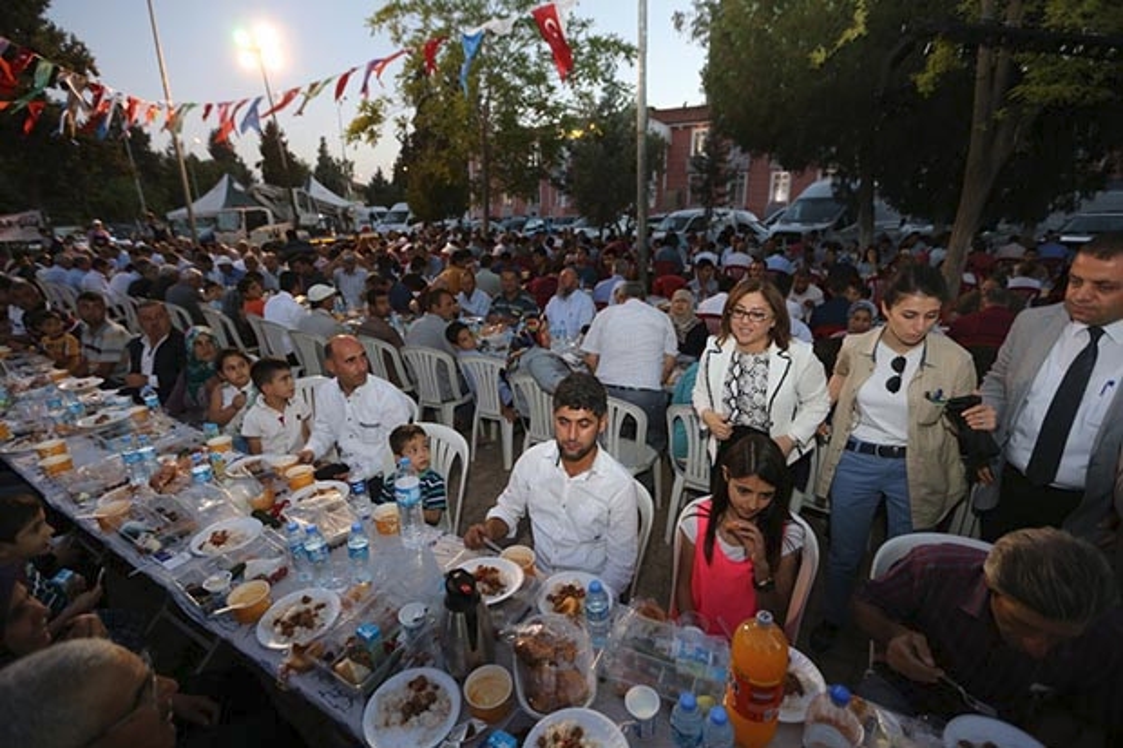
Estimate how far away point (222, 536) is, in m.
2.518
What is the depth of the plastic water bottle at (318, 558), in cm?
228.5
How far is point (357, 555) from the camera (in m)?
2.287
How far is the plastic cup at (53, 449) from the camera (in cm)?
330.9
